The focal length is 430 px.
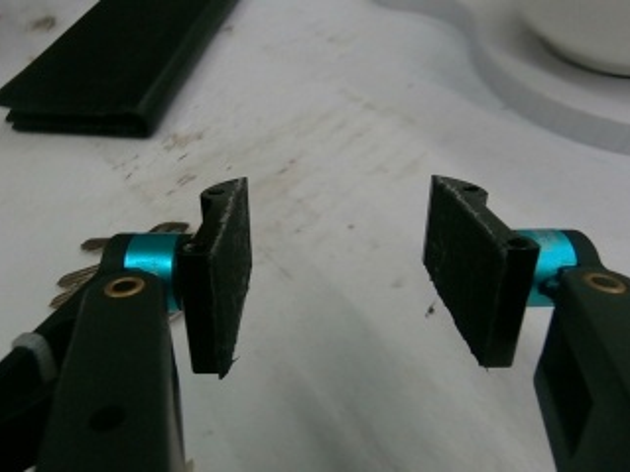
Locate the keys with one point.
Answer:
(83, 270)

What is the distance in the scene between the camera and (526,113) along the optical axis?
0.205 meters

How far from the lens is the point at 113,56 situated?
24.4cm

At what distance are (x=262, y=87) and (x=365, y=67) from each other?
0.060 m

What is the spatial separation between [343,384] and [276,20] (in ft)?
0.830

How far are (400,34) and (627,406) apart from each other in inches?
10.07

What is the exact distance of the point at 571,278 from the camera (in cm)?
7.7

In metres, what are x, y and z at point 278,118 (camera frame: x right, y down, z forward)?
(-0.019, -0.061, 0.223)

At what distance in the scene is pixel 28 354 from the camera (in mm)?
67

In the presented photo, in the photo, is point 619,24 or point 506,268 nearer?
point 506,268

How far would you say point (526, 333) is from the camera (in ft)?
0.431

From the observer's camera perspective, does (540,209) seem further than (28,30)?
No

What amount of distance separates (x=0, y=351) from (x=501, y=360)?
16.7 cm

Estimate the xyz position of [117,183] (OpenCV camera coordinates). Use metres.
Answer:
(-0.095, -0.025, 0.203)

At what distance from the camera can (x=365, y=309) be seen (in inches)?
5.93

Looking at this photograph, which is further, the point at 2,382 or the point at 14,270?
the point at 14,270

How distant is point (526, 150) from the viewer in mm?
192

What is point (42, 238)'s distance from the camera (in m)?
0.185
